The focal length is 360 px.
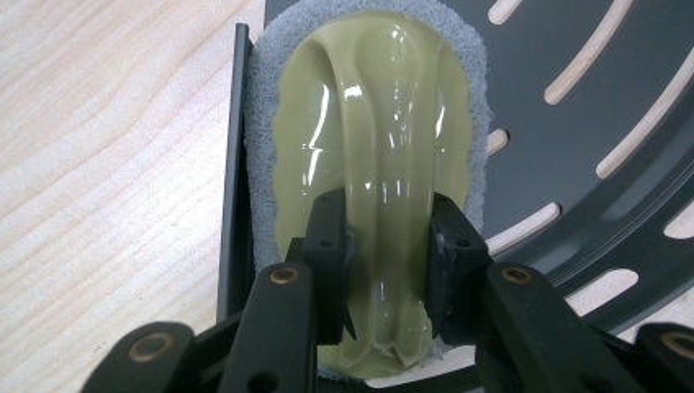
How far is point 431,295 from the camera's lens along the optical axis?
8.8 cm

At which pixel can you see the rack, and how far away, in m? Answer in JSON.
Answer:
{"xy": [590, 123], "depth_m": 0.150}

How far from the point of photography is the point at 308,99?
9.5 centimetres

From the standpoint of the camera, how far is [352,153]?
0.09m

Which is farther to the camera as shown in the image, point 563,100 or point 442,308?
point 563,100

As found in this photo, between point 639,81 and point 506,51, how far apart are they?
5.9 centimetres

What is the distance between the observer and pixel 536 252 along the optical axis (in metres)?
0.16

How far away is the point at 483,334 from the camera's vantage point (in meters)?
0.07

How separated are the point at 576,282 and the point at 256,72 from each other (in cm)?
15.8

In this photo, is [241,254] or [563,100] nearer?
[241,254]

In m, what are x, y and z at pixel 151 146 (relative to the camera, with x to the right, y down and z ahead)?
(-0.078, -0.020, 0.141)

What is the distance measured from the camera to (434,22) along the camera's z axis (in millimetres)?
126

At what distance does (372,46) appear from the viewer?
8.9 centimetres

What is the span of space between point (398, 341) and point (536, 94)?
0.12 m

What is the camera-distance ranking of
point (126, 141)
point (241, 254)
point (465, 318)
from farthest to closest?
1. point (126, 141)
2. point (241, 254)
3. point (465, 318)

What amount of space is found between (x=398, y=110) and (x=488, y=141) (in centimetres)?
7.8

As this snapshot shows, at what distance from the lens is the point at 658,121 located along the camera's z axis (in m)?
0.15

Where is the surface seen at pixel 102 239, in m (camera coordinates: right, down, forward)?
(-0.100, 0.018, 0.145)
